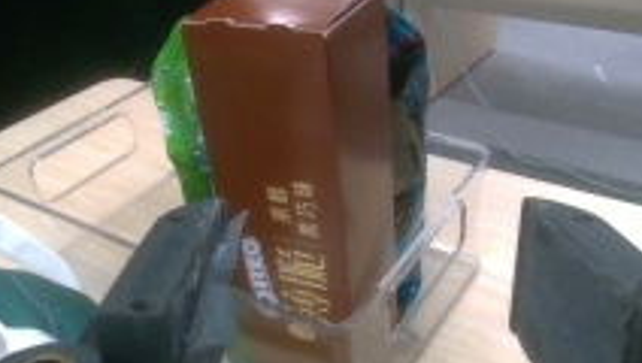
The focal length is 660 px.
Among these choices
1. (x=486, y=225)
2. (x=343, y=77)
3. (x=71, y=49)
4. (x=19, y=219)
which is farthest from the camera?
(x=71, y=49)

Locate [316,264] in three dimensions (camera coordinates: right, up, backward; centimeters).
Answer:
(-0.2, -3.1, -24.5)

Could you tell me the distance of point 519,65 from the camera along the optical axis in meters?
2.105

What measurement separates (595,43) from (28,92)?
172.7cm

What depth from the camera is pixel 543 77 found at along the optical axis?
2.026m

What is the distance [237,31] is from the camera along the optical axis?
0.207 m

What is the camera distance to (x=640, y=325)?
0.069 metres

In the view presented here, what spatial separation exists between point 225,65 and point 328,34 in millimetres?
37

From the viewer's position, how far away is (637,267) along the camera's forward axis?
3.05 inches

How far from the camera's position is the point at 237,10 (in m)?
0.214

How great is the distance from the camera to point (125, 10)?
1.514m

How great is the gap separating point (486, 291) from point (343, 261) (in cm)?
15.7

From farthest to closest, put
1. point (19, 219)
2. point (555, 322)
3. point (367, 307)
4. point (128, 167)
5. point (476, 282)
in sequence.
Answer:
point (128, 167), point (19, 219), point (476, 282), point (367, 307), point (555, 322)

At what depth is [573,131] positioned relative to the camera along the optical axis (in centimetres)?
174.8

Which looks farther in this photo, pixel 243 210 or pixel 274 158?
pixel 243 210

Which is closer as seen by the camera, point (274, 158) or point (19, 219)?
point (274, 158)

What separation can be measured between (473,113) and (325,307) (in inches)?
66.71

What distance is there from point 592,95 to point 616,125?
177mm

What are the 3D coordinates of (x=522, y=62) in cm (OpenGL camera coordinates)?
(64.1, 37.9, -211.8)

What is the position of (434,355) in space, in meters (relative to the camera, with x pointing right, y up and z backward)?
(0.058, -0.089, -0.336)

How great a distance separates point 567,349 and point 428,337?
26.6 cm

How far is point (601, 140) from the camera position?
1.700m

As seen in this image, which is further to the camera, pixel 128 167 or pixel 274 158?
pixel 128 167
